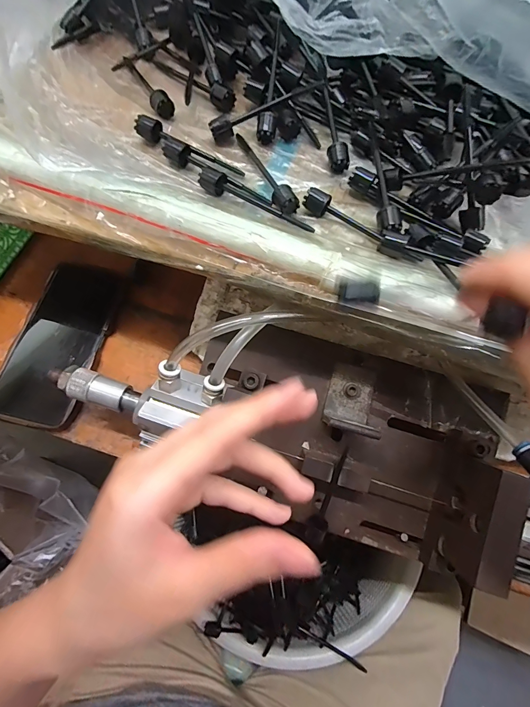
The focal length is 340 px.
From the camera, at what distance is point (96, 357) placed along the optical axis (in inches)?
12.99

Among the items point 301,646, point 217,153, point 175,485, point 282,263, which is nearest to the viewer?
point 175,485

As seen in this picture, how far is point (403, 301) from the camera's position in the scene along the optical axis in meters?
0.20

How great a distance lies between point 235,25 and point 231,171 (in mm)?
174

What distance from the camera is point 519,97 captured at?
23.7 cm

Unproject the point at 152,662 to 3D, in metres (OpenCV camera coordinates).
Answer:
(-0.116, 0.319, 0.354)

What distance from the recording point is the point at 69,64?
0.914ft

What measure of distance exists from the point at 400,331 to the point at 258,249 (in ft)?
0.33

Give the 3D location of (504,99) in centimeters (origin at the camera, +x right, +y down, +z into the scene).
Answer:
(17.9, -18.9, 25.5)

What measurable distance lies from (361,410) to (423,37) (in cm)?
28.2

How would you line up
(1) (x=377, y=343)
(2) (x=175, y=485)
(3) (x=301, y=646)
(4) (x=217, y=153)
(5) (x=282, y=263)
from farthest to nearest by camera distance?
(3) (x=301, y=646) → (1) (x=377, y=343) → (4) (x=217, y=153) → (5) (x=282, y=263) → (2) (x=175, y=485)

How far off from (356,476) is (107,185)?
0.852ft

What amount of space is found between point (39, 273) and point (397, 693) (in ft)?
1.98

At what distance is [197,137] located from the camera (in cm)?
26.2

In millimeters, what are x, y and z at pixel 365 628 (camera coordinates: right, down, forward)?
(123, 338, 420)

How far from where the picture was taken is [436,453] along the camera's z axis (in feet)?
0.91

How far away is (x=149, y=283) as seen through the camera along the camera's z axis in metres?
0.37

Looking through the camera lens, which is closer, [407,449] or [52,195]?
[52,195]

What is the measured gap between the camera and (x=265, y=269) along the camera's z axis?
21.2 centimetres

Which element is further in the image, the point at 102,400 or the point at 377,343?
the point at 377,343

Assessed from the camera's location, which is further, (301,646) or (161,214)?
(301,646)

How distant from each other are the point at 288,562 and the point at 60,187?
0.852 feet

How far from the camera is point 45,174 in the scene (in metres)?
0.23
